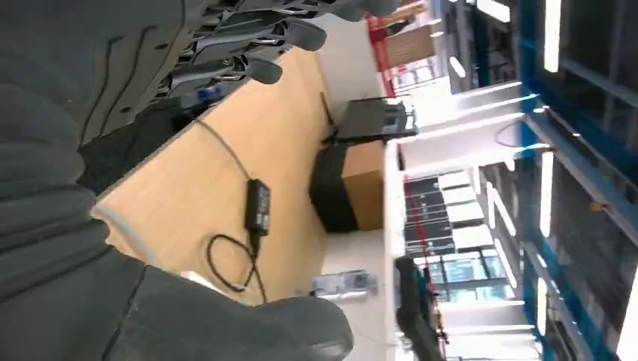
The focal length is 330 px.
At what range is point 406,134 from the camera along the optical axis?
1204 millimetres

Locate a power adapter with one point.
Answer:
(258, 205)

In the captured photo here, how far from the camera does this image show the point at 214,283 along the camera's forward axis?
0.520 meters

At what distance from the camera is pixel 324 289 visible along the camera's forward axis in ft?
2.931
